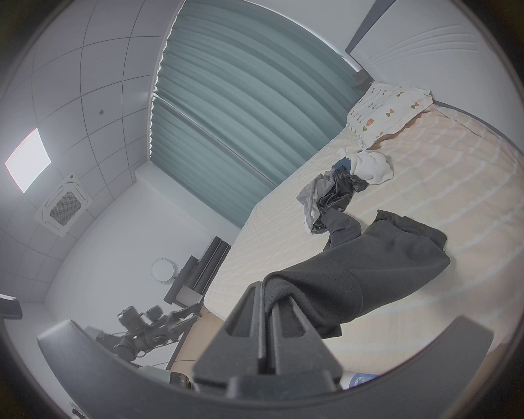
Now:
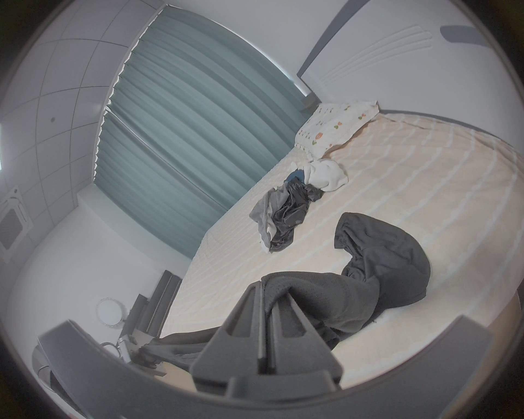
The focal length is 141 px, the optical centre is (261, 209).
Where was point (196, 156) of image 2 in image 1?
[246, 133]
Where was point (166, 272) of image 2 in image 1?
[216, 238]
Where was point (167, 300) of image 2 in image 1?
[214, 262]
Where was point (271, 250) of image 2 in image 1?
[312, 232]
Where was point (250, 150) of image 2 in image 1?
[301, 128]
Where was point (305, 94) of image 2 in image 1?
[357, 70]
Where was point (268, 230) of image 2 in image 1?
[312, 214]
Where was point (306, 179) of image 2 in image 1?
[352, 170]
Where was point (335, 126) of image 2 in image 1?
[387, 113]
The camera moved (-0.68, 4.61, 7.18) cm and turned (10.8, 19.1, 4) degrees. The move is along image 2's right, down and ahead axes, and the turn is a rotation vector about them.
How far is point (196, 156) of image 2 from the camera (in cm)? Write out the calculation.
In image 1: (246, 133)
Lens distortion: too large to triangulate
Depth: about 161.3 cm
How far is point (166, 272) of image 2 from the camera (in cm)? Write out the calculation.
In image 1: (216, 238)
Lens distortion: too large to triangulate
Depth: about 225.5 cm
